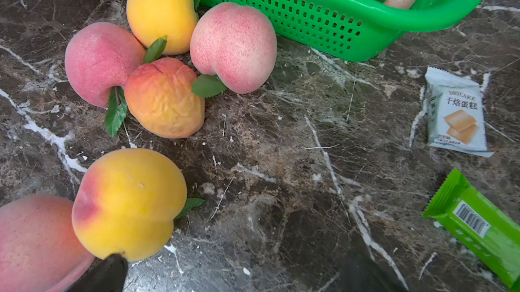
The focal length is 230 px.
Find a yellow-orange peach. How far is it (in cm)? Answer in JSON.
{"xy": [130, 203], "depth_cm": 15.4}
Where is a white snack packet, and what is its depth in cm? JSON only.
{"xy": [455, 112], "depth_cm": 22.3}
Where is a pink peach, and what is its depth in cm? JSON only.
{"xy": [21, 249], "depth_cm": 15.3}
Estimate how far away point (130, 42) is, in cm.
22.0
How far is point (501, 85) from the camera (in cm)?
24.6
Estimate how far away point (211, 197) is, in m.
0.23
